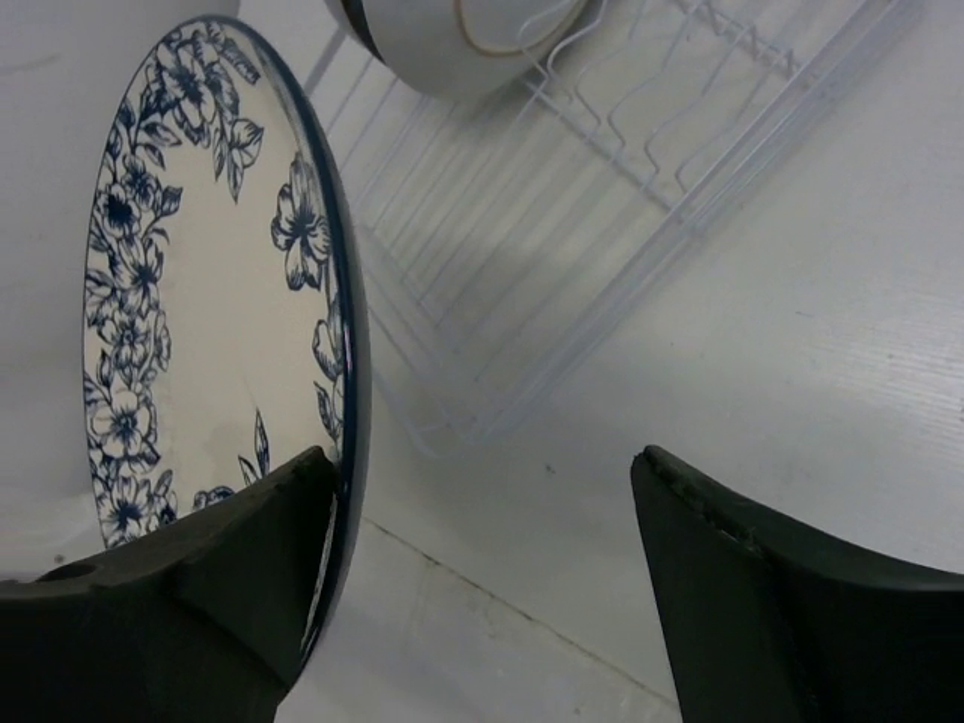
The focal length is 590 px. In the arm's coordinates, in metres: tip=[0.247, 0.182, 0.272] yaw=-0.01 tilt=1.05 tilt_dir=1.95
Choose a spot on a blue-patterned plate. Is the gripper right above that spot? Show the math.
Blue-patterned plate: at (226, 330)
Spot straight below the gripper: (728, 432)
Gap right in the image: about -0.080 m
Gap up in the image: about 0.037 m
Image right, in the arm's axes = (cos(yaw), sin(yaw)) = (cos(-0.01), sin(-0.01)) = (1.000, -0.010)
Image up, in the arm's axes = (-sin(yaw), cos(yaw)) = (0.010, 1.000)
Move = gap right * image right + gap up * image up = -0.080 * (1.000, -0.010) + 0.037 * (0.010, 1.000) = (-0.080, 0.038) m
New position = tip + move = (0.247, 0.182) + (-0.080, 0.038) = (0.167, 0.220) m
Distance to move = sqrt((-0.080)^2 + 0.038^2) = 0.089 m
Lined up (within 0.02 m)? 0.089 >= 0.02, so no
